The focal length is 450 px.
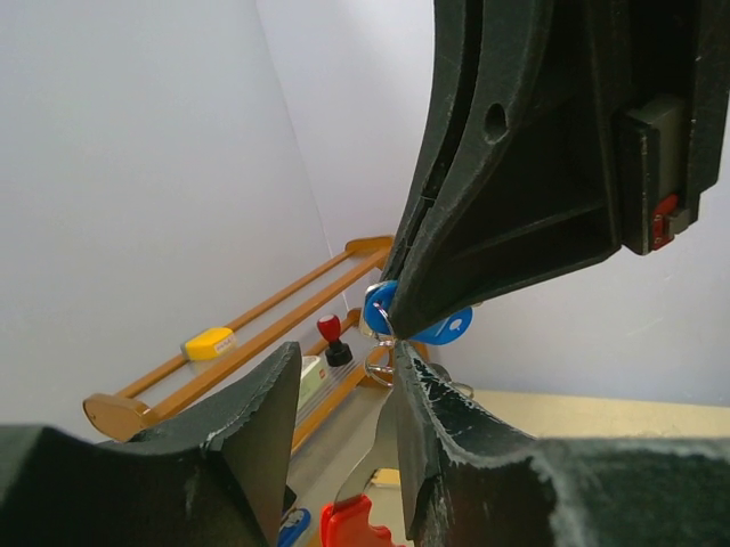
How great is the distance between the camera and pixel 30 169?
1.598ft

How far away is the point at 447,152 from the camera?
0.13 metres

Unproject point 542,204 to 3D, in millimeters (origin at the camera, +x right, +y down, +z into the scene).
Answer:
(52, -22, 135)

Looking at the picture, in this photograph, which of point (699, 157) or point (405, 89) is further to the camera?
point (405, 89)

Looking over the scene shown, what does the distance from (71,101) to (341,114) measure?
0.41 metres

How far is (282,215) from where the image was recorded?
2.664 feet

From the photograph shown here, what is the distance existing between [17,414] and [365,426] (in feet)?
1.63

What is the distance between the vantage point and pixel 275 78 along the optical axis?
2.684 ft

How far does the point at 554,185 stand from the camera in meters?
0.13

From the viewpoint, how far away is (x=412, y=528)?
8.7 cm

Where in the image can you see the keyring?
(382, 367)

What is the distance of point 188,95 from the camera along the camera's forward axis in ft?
2.17

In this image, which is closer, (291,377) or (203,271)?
(291,377)

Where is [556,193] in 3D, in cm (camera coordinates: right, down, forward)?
(5.7, -2.6, 13.5)

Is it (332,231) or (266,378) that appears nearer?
(266,378)

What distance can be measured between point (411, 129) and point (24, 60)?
0.51m

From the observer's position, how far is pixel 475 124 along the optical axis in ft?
0.38

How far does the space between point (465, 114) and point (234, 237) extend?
642 mm

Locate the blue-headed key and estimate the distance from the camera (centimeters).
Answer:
(447, 327), 17.1 centimeters
